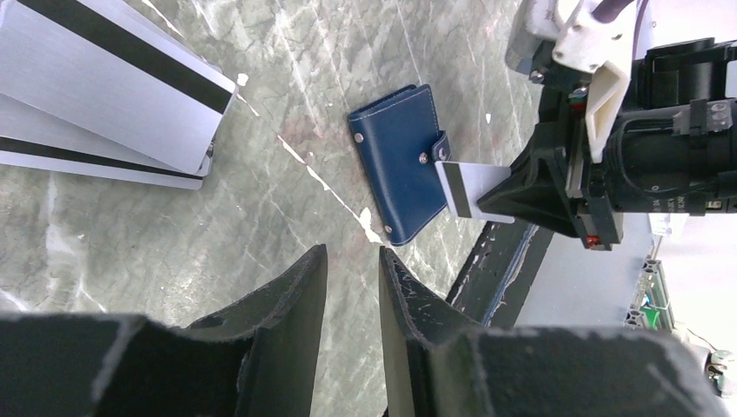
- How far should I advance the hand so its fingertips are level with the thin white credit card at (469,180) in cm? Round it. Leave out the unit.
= 12
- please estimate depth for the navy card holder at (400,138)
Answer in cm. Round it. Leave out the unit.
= 27
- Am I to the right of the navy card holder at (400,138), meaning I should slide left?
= No
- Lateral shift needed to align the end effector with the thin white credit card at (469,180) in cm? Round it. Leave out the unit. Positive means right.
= 8
